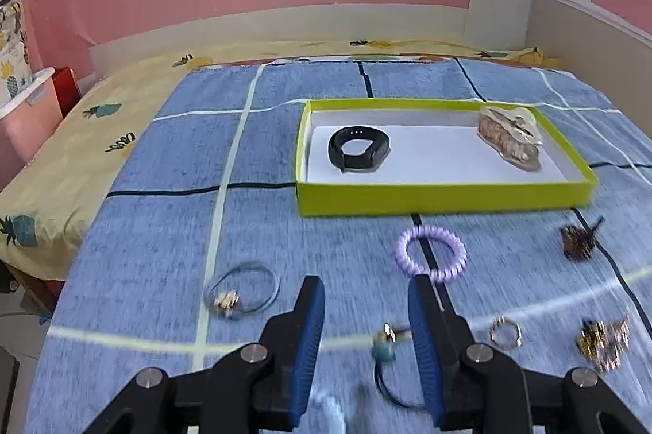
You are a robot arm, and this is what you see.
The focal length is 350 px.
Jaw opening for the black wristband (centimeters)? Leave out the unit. 6.0
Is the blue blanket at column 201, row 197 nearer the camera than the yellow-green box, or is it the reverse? blue blanket
